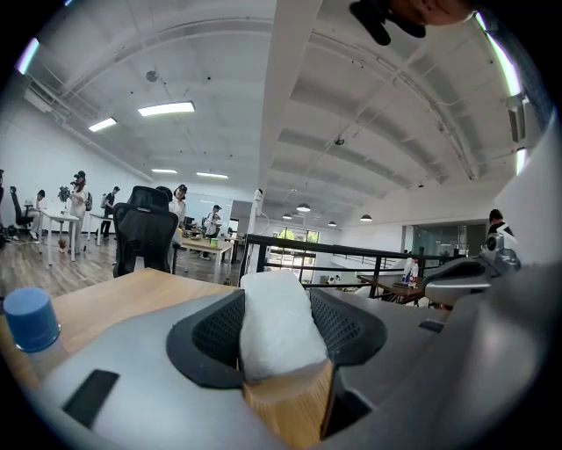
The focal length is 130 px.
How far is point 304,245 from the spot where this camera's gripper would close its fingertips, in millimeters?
1097

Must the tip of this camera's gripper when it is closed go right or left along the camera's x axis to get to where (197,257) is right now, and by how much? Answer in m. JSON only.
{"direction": "left", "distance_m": 2.525}

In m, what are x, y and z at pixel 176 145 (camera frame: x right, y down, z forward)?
(-3.592, -2.808, 3.637)

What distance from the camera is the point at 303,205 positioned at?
457.3 centimetres

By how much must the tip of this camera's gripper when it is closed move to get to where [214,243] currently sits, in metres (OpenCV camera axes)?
(-0.893, 0.209, 1.638)

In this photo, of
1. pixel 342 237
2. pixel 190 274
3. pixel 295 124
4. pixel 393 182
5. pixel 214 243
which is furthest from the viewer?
pixel 342 237

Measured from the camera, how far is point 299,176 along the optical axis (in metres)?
4.862

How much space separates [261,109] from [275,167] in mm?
2214

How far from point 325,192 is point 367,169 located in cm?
230.9

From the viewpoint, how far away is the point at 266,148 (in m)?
1.605

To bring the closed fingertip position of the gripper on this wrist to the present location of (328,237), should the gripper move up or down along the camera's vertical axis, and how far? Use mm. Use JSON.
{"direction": "down", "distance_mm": 618}

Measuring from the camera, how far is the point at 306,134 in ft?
9.687

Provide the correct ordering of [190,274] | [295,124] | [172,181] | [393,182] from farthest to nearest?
1. [172,181]
2. [393,182]
3. [295,124]
4. [190,274]

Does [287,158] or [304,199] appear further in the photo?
[304,199]

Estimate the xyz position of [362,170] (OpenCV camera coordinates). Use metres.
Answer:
(2.823, -1.793, 3.853)

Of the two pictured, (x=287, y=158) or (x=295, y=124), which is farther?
(x=287, y=158)

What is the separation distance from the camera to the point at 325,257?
772.1cm

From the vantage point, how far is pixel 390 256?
55.16 inches

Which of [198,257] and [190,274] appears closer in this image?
[190,274]

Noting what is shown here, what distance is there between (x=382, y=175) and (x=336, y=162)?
1609mm

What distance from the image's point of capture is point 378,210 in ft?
16.273

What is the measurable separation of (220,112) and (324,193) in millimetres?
4911

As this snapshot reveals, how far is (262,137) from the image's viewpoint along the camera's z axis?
1.397 m

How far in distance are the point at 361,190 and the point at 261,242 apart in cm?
529.7

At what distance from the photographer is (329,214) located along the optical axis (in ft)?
20.462

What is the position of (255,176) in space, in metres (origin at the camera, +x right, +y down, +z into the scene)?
(-1.000, -2.098, 5.560)

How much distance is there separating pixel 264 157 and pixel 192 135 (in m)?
3.284
